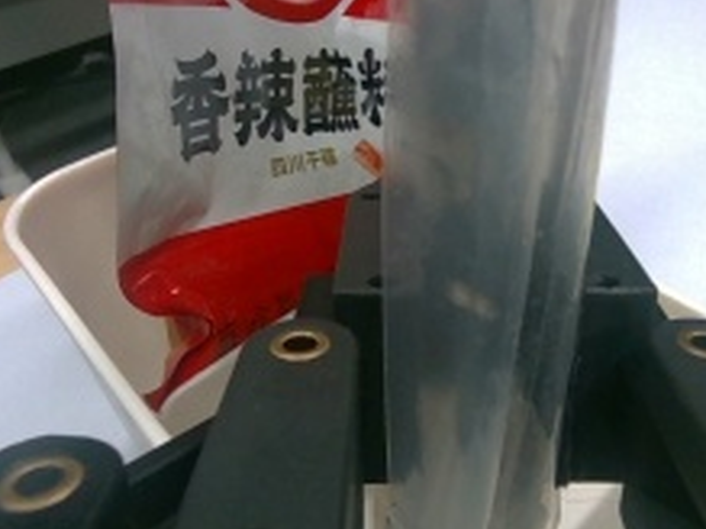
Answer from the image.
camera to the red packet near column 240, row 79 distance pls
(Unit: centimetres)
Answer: 19.4 cm
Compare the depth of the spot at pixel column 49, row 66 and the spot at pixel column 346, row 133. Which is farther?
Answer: the spot at pixel column 49, row 66
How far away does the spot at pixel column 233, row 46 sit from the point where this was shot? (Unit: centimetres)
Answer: 18.9 cm
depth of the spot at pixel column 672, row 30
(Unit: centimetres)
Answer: 48.1 cm
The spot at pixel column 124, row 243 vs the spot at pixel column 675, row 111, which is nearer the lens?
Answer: the spot at pixel column 124, row 243
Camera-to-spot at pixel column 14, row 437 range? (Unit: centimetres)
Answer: 25.9 cm
